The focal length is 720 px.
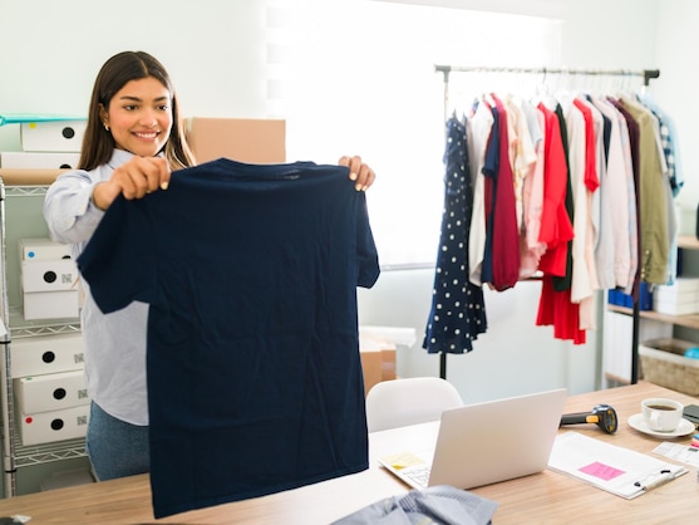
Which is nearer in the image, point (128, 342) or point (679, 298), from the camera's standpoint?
point (128, 342)

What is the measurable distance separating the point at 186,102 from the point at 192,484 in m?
2.19

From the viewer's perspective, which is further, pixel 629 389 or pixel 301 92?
pixel 301 92

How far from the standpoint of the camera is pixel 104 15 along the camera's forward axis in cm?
293

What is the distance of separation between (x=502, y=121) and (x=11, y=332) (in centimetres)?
211

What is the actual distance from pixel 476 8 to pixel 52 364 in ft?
8.74

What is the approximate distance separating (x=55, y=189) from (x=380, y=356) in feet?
6.13

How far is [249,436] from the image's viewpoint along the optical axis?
1.32 metres

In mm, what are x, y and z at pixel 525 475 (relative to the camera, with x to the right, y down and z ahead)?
(395, 478, 1606)

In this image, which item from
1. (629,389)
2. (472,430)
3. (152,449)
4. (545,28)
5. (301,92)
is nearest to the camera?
(152,449)

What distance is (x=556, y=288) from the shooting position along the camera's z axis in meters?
3.14

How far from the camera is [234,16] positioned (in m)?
3.17

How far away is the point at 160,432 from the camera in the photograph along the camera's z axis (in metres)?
1.24

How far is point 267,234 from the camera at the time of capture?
52.8 inches

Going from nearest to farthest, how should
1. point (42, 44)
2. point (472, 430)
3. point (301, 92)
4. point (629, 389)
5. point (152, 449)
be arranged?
point (152, 449), point (472, 430), point (629, 389), point (42, 44), point (301, 92)

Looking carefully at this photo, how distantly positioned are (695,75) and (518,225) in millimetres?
1880

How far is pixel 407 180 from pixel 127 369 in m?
2.35

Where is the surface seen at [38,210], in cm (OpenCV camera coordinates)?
(-125, -21, 288)

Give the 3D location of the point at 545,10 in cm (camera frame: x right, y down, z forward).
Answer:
(107, -137, 390)

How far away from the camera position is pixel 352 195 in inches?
56.7

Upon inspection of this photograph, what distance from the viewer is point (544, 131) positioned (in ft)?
10.2

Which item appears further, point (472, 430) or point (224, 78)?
point (224, 78)

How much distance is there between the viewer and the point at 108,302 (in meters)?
1.23
